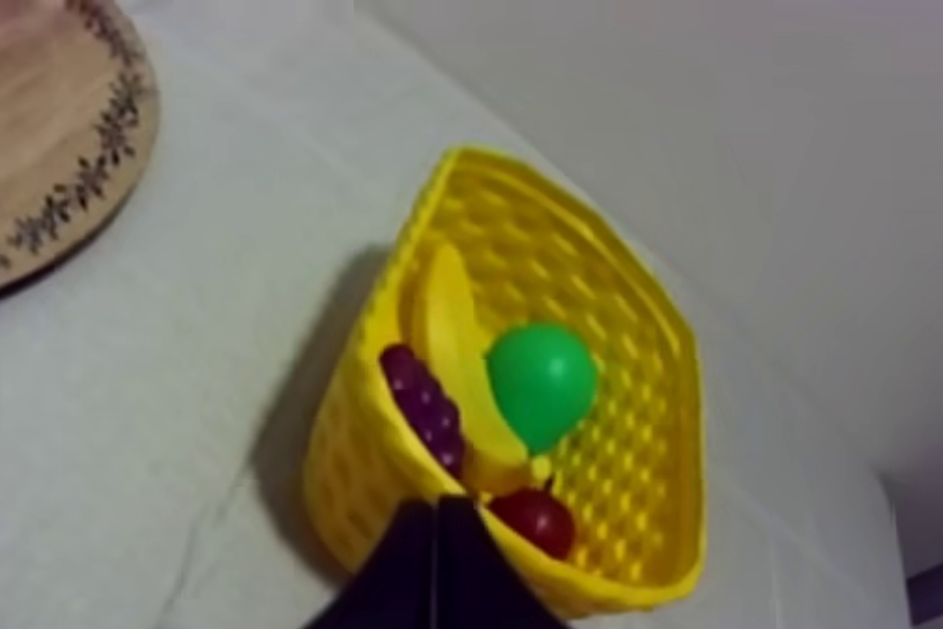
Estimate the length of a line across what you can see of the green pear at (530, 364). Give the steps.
True span ≈ 6.5 cm
Endpoints: (504, 332), (578, 423)
Apparent span = √((578 − 504)² + (423 − 332)²) = 117 px
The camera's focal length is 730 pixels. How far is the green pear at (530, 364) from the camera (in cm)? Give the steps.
Depth = focal length × true span / apparent span = 730 × 6.5 / 117 = 40.6 cm
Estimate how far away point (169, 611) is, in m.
0.25
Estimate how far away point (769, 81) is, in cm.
55.9
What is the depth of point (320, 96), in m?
0.47
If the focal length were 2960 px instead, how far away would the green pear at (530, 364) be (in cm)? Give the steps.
Depth = focal length × true span / apparent span = 2960 × 6.5 / 117 = 164.4 cm
